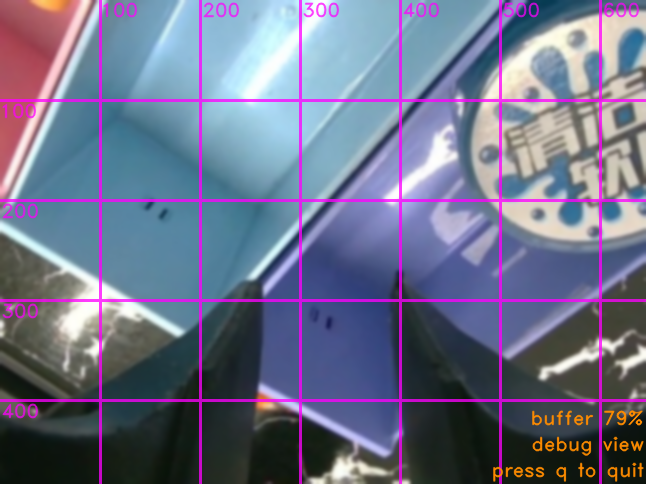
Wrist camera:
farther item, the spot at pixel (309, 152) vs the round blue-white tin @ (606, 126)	spot at pixel (309, 152)
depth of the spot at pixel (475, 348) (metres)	0.10
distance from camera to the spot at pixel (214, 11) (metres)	0.20
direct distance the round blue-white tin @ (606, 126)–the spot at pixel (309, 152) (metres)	0.12
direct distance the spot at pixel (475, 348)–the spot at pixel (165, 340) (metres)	0.24
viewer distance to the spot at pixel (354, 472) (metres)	0.35
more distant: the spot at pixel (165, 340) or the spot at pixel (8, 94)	spot at pixel (165, 340)
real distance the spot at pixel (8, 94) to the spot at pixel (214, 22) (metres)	0.08
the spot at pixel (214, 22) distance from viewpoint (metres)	0.20
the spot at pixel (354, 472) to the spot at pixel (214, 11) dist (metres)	0.27
